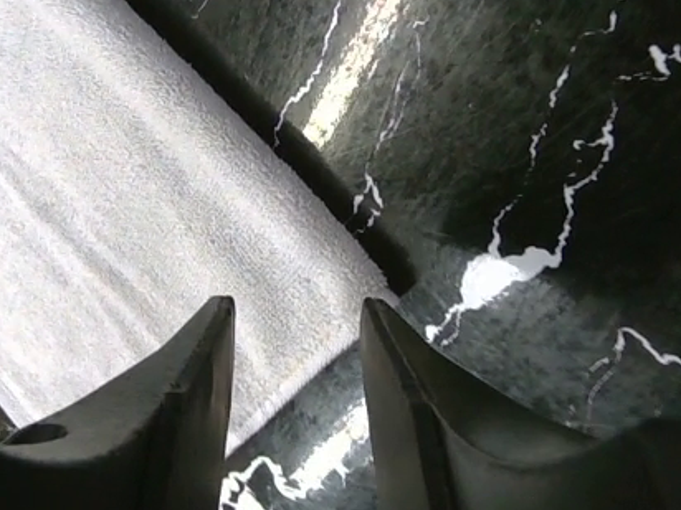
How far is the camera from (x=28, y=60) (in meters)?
0.212

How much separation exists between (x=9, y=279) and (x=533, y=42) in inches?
9.65

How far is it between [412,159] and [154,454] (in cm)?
10.7

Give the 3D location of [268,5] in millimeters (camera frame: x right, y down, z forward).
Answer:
(-19, -65, 164)

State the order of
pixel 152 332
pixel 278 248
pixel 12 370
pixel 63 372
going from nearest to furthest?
pixel 278 248 < pixel 152 332 < pixel 63 372 < pixel 12 370

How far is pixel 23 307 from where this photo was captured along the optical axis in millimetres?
284

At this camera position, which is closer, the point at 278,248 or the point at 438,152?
the point at 438,152

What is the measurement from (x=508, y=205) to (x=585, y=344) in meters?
0.038

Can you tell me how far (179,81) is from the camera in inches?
7.10

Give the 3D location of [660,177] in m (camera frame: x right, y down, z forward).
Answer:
(0.064, -0.016, 0.133)

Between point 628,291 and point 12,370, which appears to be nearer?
point 628,291

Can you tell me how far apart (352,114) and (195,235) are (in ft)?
0.217

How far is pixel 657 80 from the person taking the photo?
0.126 m

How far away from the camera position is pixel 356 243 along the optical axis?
17.7 centimetres

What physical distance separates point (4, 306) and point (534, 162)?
0.253 m

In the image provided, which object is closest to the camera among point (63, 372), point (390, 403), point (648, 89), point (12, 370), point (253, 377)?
point (390, 403)

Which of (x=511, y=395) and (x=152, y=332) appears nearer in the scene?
(x=511, y=395)

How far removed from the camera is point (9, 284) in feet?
0.930

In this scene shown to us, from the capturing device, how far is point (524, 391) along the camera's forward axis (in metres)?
0.171

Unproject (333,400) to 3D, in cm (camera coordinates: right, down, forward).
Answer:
(-0.3, 4.7, 21.1)

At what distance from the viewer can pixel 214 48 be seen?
0.587 ft

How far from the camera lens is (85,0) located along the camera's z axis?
0.182 meters

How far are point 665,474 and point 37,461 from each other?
0.123 ft
